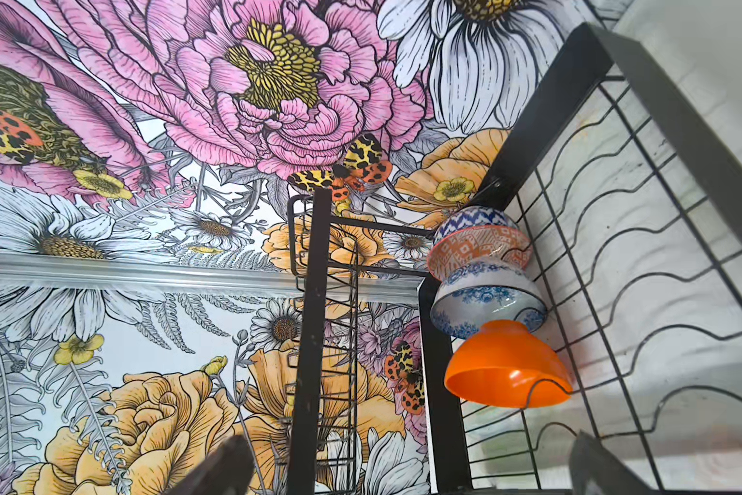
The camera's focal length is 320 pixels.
Input: If you ran np.fliplr on the photo, which side would the plain orange bowl located at (502, 363) appear on, left or right?
Output: left
Input: The blue-white floral bowl located at (487, 292) should sit in the middle of the final image. Trimming is not allowed, only adding canvas: which side, left or right?
Output: right
